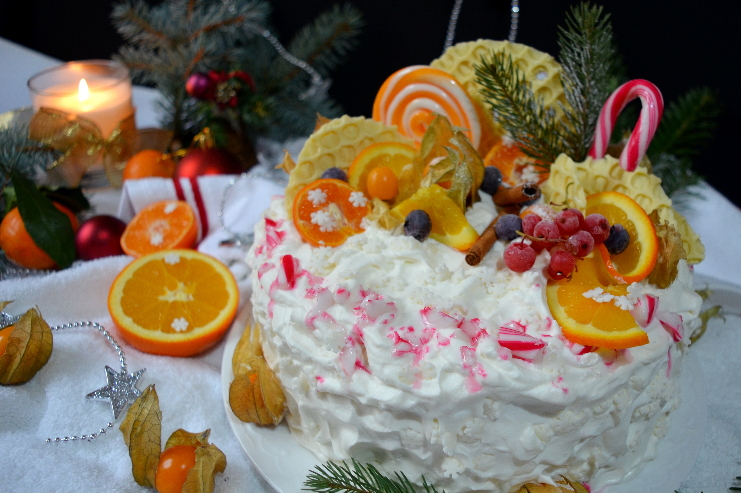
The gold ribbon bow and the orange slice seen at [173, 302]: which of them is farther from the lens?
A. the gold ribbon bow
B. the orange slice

A. the gold ribbon bow

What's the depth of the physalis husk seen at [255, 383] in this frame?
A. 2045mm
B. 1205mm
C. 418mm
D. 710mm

C. 418mm

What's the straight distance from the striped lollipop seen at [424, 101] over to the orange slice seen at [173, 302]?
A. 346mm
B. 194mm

B. 194mm

